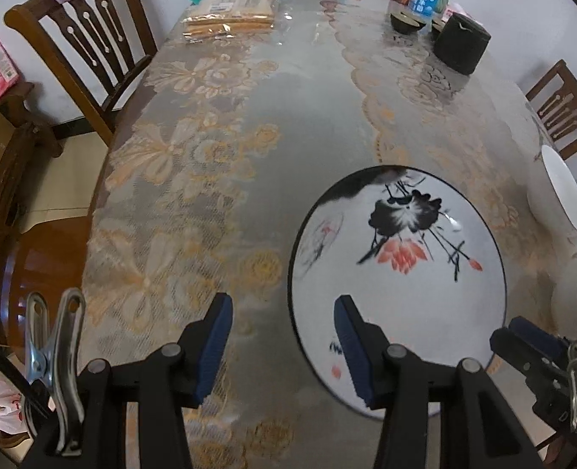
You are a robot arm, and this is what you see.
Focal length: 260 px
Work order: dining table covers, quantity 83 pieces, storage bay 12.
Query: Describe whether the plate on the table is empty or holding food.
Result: The plate is empty.
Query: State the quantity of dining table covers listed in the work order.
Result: The work order lists 83 pieces.
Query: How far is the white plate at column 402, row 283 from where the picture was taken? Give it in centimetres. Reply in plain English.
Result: I'd say 17.8 cm.
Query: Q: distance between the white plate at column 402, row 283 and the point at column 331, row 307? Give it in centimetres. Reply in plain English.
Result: approx 6.3 cm
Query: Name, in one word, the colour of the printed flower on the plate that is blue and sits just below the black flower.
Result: Red
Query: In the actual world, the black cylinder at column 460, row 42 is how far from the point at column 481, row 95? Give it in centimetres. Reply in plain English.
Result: Looks like 10.3 cm.
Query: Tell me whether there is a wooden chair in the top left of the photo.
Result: Yes, there is.
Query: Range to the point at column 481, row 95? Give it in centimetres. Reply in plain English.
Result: I'd say 31.9 cm.
